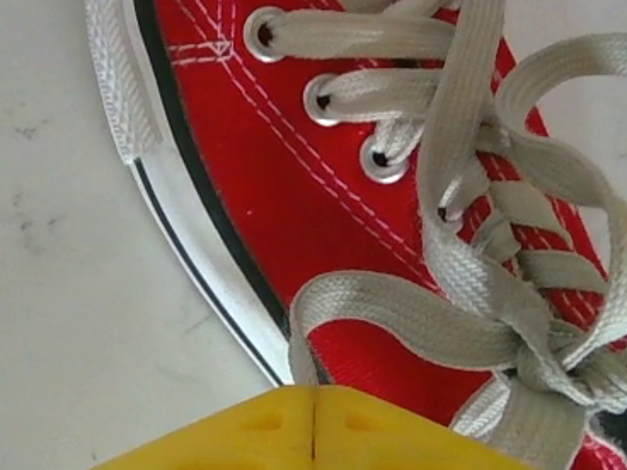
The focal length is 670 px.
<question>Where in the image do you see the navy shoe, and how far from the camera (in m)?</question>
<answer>not visible</answer>
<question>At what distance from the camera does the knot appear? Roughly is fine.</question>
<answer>about 0.10 m</answer>
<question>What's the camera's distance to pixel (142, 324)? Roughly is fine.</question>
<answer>about 0.14 m</answer>
